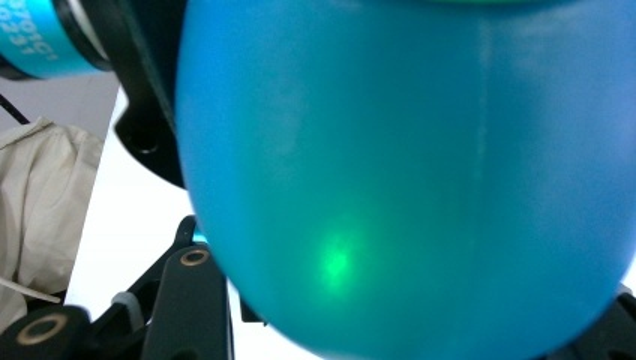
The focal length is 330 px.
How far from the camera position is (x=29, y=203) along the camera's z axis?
34.4 cm

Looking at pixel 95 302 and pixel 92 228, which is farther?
pixel 92 228

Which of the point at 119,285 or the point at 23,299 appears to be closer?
the point at 119,285

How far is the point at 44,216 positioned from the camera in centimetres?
34.4

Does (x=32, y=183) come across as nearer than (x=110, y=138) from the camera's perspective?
No

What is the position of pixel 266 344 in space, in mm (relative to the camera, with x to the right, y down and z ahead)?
(-31, 101, 199)

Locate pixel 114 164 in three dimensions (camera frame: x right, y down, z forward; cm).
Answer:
(-15.5, -1.2, 24.8)

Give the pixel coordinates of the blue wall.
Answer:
[405, 171]

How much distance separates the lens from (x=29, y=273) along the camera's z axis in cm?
36.6

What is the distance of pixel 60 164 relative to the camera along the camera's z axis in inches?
14.23

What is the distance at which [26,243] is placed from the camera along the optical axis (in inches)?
13.73

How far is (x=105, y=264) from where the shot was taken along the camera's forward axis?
0.217 m

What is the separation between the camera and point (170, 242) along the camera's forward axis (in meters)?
0.224

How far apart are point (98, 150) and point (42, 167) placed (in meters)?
0.055

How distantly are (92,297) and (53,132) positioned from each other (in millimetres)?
278

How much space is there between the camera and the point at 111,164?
0.814 feet

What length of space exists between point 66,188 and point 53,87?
0.988 meters

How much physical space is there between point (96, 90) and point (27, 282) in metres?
0.895
